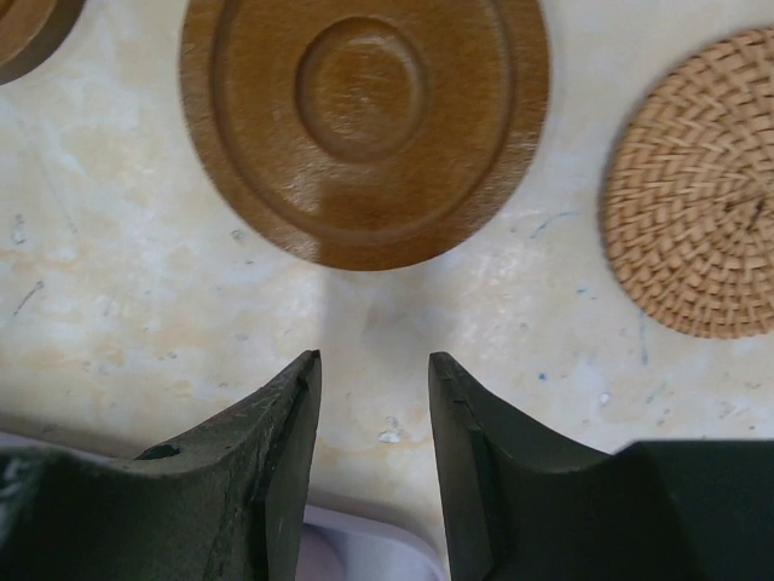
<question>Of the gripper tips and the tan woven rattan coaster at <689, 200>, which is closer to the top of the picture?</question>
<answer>The tan woven rattan coaster at <689, 200>.</answer>
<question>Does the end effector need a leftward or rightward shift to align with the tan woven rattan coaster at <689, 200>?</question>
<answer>Right.</answer>
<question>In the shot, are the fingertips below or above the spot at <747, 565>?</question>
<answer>Above.</answer>
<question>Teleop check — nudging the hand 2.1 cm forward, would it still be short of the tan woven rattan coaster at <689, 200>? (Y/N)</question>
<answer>Y.</answer>
